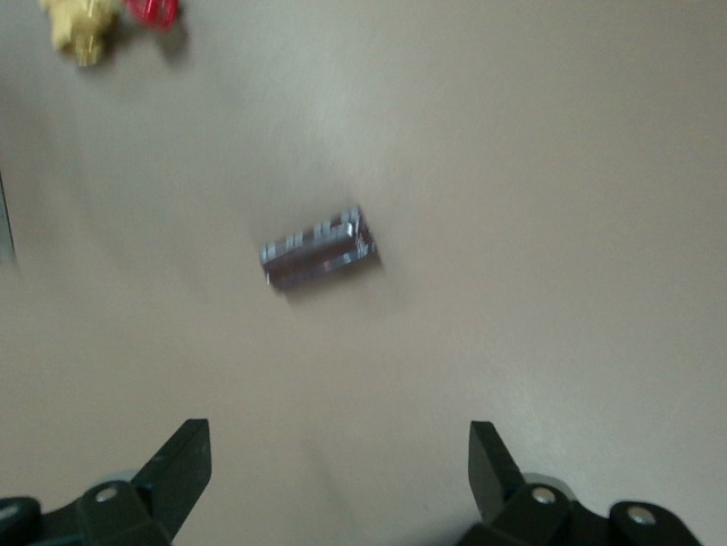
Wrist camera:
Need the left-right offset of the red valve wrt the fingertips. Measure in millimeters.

left by 106mm

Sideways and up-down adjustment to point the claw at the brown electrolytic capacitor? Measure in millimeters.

left by 5mm, then up by 75mm

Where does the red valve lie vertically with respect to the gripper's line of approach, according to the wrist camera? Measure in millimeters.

up by 201mm

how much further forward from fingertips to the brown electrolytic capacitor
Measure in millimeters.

79mm

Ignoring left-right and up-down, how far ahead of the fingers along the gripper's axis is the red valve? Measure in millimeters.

102mm

